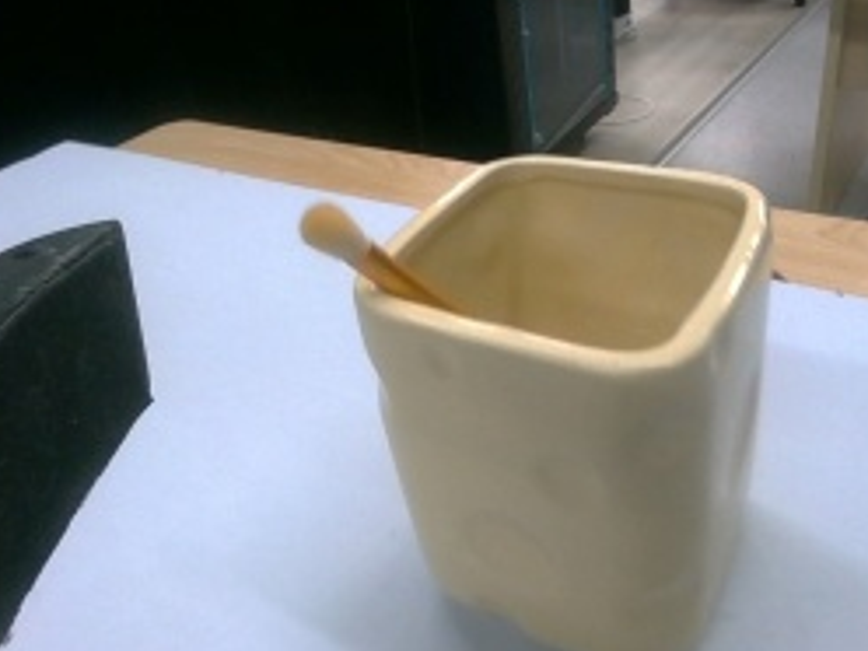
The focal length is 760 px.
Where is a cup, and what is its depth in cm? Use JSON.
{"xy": [582, 407], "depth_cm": 15.1}
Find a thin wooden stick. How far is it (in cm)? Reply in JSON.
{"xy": [358, 253], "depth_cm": 16.6}
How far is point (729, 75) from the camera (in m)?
2.515
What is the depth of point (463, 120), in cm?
159.9
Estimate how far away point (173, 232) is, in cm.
46.9
